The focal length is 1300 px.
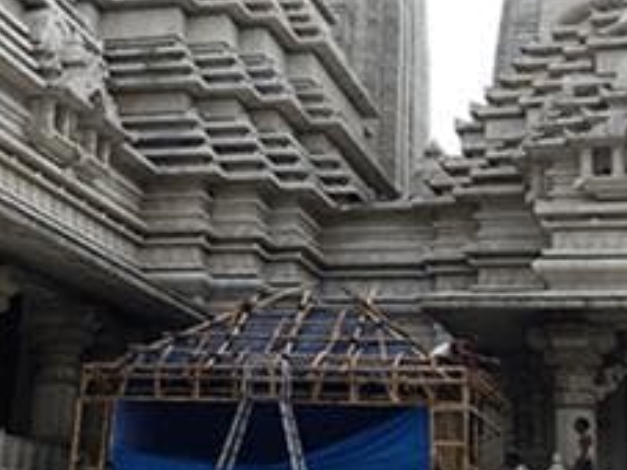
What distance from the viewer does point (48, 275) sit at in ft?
66.6

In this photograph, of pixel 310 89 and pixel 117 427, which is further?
pixel 310 89

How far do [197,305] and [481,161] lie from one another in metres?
6.26

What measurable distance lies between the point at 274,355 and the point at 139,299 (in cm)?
408

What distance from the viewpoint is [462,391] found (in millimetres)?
18301

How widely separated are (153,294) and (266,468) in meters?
4.61

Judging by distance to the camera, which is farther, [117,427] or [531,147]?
[531,147]

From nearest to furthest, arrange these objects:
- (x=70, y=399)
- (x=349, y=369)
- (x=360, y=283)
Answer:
1. (x=349, y=369)
2. (x=70, y=399)
3. (x=360, y=283)

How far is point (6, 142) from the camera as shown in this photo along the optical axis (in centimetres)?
1896

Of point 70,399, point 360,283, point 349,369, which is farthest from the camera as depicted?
point 360,283

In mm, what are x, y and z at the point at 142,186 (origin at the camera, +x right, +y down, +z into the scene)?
(-3333, -938, 25064)

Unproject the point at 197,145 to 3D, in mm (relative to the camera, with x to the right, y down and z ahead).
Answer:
(-2293, -1771, 25493)

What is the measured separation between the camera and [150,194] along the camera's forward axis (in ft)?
82.5

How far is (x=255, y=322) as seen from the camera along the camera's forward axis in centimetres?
2058

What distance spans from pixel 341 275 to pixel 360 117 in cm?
963

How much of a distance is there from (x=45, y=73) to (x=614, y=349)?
1033 cm

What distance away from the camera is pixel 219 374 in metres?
18.9

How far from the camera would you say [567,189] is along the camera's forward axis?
77.0ft

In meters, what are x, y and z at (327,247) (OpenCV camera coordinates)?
(0.26, 0.25, 26.87)

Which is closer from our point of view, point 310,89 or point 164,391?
point 164,391

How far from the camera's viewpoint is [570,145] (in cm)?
2367

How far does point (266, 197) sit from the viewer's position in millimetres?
25750

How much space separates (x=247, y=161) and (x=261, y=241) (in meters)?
1.73
